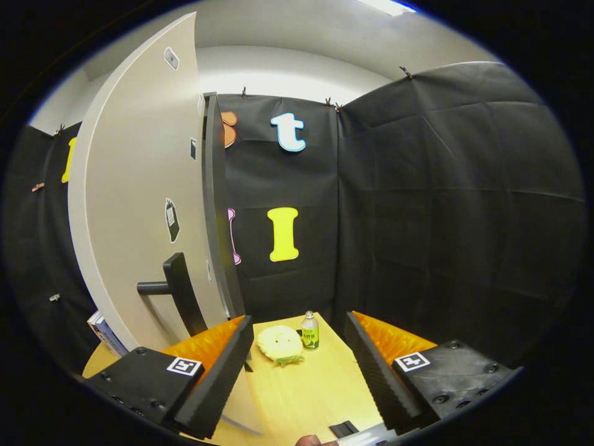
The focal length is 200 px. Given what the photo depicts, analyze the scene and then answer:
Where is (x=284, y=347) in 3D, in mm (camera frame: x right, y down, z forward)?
(-41, 483, 564)

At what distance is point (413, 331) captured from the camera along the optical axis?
2.366ft

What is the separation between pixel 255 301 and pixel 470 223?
1.083 metres

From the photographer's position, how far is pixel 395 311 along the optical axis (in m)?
0.835

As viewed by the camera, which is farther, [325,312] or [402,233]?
[325,312]

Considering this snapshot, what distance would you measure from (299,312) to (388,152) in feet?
3.546

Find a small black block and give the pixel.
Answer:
(343, 428)

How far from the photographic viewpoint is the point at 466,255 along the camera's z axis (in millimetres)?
546

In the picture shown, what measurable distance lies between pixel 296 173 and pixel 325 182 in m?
0.165

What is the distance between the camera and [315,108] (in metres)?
0.993

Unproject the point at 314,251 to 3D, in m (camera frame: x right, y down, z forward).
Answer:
(0.094, 0.175, 1.066)

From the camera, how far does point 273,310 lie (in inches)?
40.49

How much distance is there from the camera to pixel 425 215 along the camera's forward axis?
0.706m

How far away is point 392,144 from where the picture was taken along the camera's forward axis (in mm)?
785

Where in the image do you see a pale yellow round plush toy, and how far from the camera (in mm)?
[279,344], 581 mm

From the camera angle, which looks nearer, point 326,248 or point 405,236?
point 405,236

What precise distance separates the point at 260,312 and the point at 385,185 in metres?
0.989

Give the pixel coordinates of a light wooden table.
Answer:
(323, 383)

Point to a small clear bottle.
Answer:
[310,331]

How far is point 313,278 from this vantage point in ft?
3.538

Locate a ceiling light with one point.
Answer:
(388, 6)
